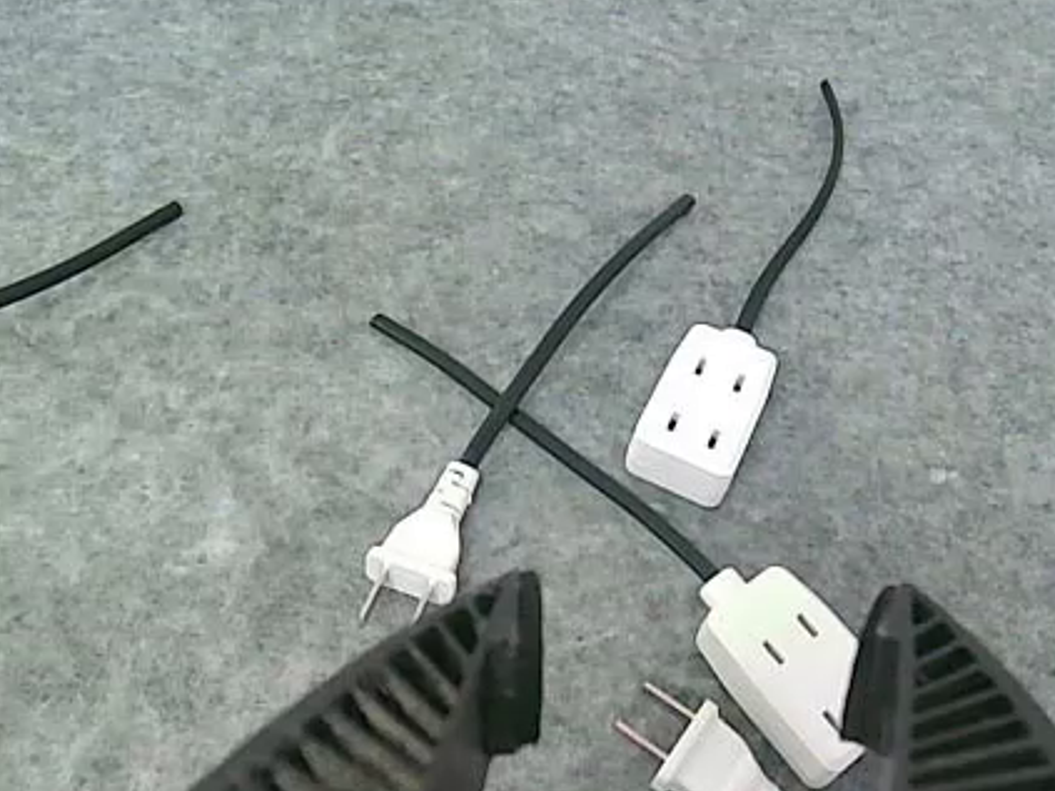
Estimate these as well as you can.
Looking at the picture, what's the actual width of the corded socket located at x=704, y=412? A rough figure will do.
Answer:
3 centimetres
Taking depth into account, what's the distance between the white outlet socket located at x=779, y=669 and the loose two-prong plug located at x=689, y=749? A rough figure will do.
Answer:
3 centimetres
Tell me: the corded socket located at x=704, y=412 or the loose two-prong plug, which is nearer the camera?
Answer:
The loose two-prong plug
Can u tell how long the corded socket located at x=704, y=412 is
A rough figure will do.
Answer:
5 centimetres
